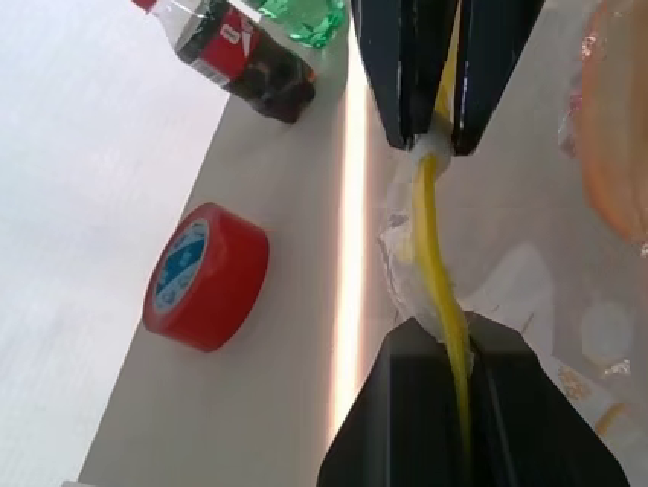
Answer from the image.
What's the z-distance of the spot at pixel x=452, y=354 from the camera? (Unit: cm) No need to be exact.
roughly 7 centimeters
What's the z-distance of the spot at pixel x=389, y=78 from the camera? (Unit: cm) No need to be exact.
roughly 8 centimeters
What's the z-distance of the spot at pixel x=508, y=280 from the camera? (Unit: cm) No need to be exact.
roughly 27 centimeters
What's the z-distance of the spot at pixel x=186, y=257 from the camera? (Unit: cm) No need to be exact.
roughly 50 centimeters
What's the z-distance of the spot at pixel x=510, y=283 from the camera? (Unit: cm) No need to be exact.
roughly 26 centimeters
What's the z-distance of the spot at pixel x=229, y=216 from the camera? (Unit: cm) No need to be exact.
roughly 49 centimeters
